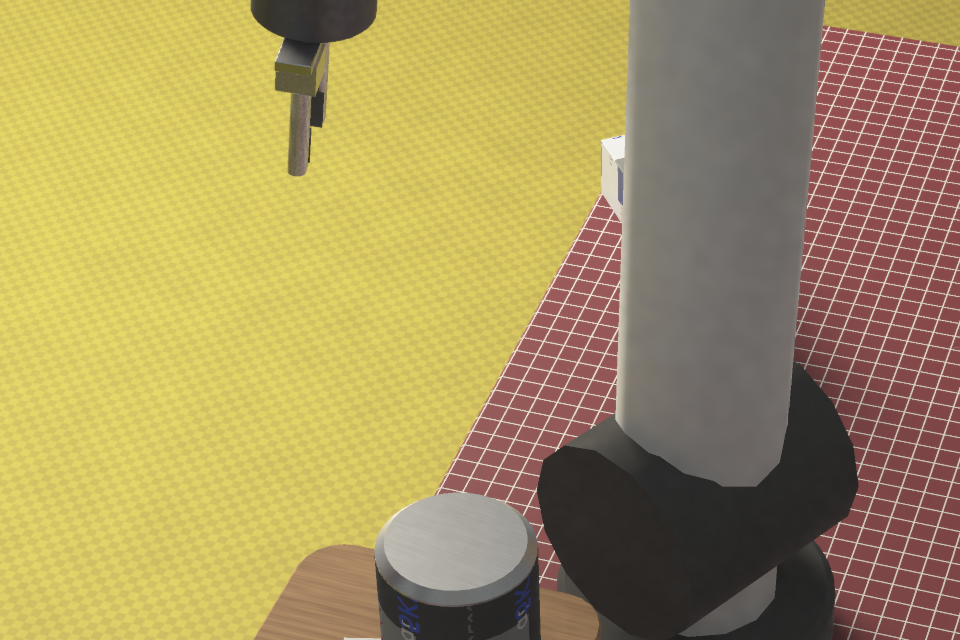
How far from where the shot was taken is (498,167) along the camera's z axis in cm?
332.6

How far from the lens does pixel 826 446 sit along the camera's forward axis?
128.1cm

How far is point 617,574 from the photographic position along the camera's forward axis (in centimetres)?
128.3

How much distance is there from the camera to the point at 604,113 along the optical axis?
341.1cm

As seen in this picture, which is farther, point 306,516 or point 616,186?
point 306,516

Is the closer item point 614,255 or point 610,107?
point 614,255

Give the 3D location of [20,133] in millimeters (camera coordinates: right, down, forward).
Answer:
(-577, -234, 3421)

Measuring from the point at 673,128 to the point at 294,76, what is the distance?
0.970ft

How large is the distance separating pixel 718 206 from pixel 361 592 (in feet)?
0.83

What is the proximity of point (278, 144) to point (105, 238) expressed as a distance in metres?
0.27

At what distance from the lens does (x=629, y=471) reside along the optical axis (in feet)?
4.06

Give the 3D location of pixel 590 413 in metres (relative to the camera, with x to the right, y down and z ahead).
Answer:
(0.061, 0.051, 1.496)

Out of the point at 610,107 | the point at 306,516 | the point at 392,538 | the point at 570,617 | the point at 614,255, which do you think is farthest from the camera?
the point at 610,107

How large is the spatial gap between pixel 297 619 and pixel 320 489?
163.6 centimetres

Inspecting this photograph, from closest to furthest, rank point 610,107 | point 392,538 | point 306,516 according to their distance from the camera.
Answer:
point 392,538, point 306,516, point 610,107

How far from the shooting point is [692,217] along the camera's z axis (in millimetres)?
1150

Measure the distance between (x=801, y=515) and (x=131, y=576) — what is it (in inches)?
62.62

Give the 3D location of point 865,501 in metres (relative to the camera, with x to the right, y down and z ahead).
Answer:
(0.202, 0.095, 1.432)

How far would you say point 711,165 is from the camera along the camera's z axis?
44.53 inches

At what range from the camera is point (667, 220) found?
1158 mm

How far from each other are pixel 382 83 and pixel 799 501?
2.26 m

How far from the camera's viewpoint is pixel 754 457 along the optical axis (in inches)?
48.99

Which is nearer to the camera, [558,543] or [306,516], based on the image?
[558,543]
